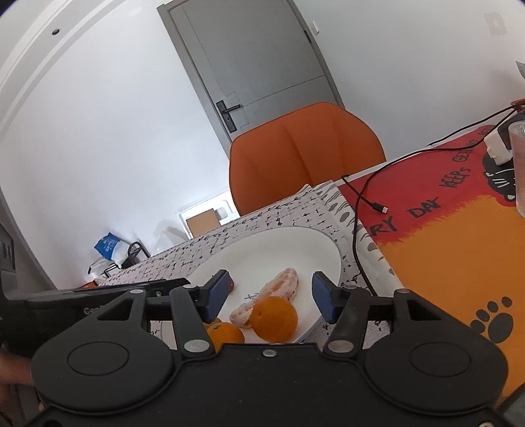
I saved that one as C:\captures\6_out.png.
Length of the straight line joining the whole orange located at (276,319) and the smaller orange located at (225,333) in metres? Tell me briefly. It's about 0.051 m.
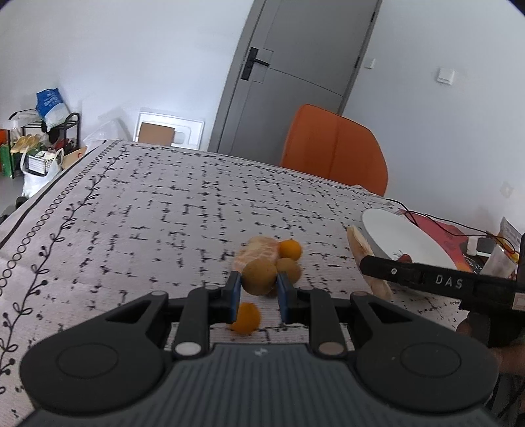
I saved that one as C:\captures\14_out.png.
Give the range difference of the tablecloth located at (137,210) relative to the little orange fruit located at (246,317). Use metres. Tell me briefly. 0.085 m, approximately.
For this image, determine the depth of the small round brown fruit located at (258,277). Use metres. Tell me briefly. Its depth is about 0.136 m.
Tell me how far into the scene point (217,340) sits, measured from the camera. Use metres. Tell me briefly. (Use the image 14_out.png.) 0.162 m or so.
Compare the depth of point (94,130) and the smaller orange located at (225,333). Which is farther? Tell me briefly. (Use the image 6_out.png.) Point (94,130), by depth.
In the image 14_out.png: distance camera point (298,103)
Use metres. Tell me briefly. Roughly 1.580 m from the viewpoint.
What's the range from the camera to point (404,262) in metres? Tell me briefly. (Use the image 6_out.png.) About 0.225 m from the camera.
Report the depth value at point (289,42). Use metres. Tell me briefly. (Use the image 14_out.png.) 1.314 m or so.
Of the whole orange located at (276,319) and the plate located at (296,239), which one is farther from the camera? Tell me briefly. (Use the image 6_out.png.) That's the plate.
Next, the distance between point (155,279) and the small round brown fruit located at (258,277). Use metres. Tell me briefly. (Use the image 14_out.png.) They're about 0.102 m apart.
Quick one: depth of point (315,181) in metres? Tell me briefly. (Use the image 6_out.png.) Around 0.754 m.
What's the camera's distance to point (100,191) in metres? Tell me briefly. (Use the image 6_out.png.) Estimated at 1.690 m.
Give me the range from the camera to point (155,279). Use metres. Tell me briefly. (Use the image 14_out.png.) 0.187 m, roughly.
